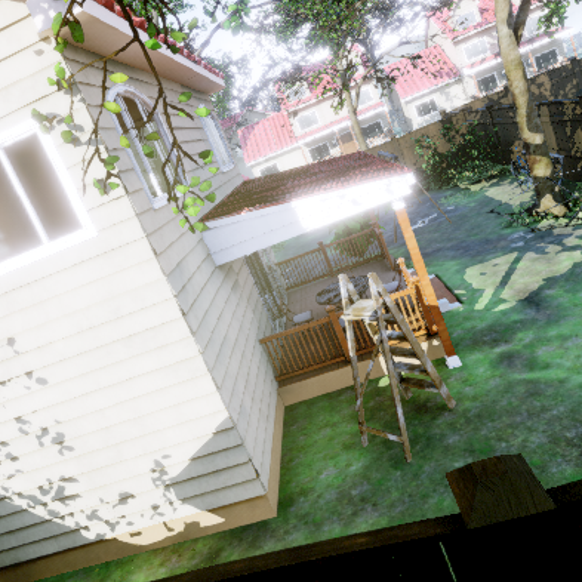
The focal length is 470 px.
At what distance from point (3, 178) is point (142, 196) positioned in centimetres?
401

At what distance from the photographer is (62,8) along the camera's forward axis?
4075 millimetres

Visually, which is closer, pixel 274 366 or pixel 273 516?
pixel 273 516

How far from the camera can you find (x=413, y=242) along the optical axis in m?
7.17

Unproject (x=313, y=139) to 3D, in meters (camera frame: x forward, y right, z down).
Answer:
(42.27, 1.93, -13.81)

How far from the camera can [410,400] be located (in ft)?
24.4

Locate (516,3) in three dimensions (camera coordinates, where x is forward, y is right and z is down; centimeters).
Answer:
(3842, 1842, -2370)

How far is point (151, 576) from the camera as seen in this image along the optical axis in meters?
6.09

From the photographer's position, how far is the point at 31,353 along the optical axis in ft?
18.4

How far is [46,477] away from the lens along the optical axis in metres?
6.17

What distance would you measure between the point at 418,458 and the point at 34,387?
15.9ft

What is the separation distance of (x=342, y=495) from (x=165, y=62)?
6741 millimetres

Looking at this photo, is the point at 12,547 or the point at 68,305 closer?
the point at 68,305

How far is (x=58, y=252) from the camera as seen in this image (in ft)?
17.0

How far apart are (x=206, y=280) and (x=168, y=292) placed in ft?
4.29

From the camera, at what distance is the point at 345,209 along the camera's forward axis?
6.96 m

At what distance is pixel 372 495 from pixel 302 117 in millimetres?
40003

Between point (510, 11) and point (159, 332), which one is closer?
point (159, 332)

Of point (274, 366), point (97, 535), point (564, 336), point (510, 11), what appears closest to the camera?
point (97, 535)

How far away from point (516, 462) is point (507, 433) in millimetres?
4214

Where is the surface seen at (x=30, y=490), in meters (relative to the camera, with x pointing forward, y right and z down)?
(6.26, -3.44, 2.61)

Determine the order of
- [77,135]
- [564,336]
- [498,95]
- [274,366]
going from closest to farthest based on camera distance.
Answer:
[77,135] → [564,336] → [274,366] → [498,95]

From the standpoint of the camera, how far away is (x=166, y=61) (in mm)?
7075
